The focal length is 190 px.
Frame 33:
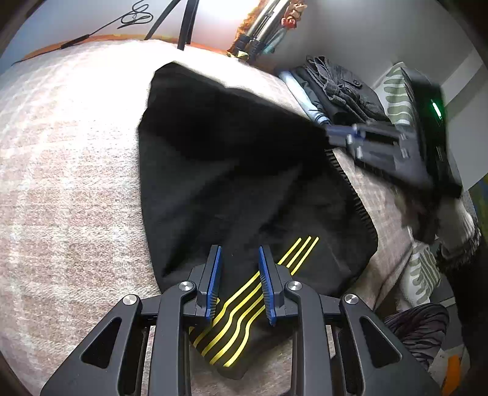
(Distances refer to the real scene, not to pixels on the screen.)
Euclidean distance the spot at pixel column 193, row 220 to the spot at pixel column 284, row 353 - 12.9cm
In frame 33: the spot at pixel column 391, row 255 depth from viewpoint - 27.2cm
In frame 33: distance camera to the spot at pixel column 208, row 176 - 14.4cm
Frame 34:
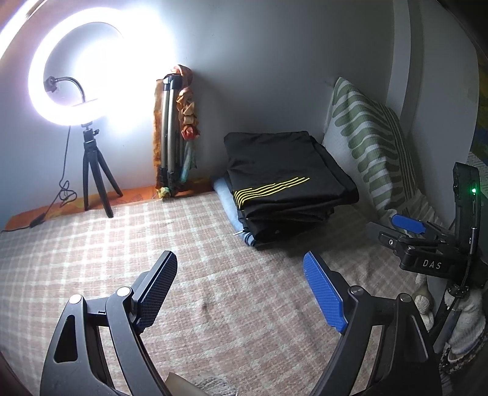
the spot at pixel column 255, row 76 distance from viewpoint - 43.8cm
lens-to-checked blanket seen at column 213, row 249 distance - 33.4cm
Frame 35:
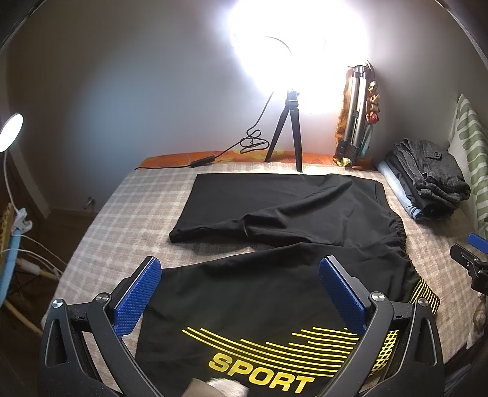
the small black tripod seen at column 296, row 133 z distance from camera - 41.5cm
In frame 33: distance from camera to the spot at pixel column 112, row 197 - 10.8cm
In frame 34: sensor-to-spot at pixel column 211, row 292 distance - 26.1cm
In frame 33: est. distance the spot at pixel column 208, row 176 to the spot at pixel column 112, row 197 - 7.5cm
